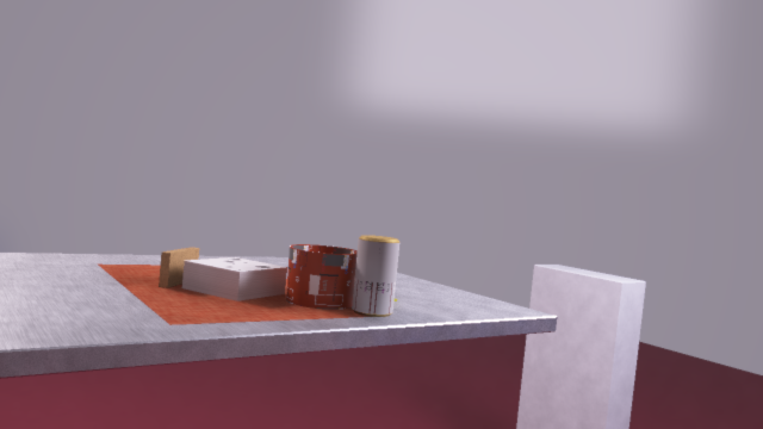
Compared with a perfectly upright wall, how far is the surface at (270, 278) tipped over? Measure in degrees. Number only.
0
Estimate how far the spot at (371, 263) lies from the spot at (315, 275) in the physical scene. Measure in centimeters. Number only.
9.5
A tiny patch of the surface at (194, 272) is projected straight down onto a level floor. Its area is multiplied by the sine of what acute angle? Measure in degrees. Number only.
0
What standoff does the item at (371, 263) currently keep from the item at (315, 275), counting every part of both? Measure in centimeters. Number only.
0.8
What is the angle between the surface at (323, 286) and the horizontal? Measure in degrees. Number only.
88
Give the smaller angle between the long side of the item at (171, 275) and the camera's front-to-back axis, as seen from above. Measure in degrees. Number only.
9
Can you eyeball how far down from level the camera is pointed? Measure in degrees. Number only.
2
